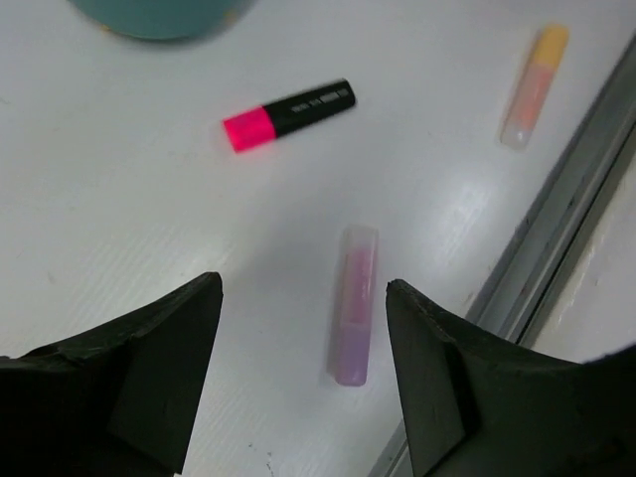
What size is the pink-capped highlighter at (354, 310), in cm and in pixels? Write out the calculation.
Actual size ≈ 12.1 cm
Edge pixels: (348, 386), (362, 225)
Size in the image = √((362 - 348)² + (386 - 225)²) = 162 px
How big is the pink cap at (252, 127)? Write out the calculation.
Actual size ≈ 3.3 cm
Edge pixels: (229, 137), (270, 121)
Size in the image = √((270 - 229)² + (137 - 121)²) = 44 px
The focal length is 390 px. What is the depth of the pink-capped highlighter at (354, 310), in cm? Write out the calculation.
Depth = focal length × actual size / size in the image = 390 × 12.1 / 162 = 29.1 cm
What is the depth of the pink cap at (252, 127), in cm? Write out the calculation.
Depth = focal length × actual size / size in the image = 390 × 3.3 / 44 = 29.2 cm
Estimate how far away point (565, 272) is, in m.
0.340
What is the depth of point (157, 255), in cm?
28.0
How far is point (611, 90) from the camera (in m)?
0.373
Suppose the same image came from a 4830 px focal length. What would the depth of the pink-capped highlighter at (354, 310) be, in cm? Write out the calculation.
Depth = focal length × actual size / size in the image = 4830 × 12.1 / 162 = 360.8 cm
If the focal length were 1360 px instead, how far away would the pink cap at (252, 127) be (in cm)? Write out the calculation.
Depth = focal length × actual size / size in the image = 1360 × 3.3 / 44 = 102.0 cm
